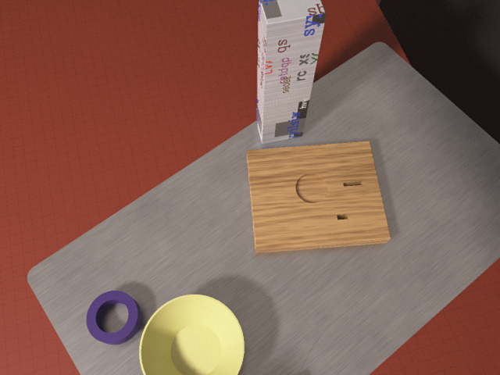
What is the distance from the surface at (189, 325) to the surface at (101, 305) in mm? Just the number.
89
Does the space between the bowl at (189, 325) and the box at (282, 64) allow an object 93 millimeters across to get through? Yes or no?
yes
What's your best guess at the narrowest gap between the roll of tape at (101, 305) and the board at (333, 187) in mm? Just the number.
132
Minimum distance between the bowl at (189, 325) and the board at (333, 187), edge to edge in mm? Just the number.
72
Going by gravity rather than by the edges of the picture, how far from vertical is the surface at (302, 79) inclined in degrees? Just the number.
0
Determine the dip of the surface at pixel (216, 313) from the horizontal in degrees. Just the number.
58
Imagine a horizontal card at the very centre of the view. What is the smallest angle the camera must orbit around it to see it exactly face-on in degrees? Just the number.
24
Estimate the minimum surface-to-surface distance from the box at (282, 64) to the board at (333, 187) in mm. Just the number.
15
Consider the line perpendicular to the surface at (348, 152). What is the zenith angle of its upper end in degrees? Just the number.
0
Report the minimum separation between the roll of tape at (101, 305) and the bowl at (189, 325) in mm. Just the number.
24
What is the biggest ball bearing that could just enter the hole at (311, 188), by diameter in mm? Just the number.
36
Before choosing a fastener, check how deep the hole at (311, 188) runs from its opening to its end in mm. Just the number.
4
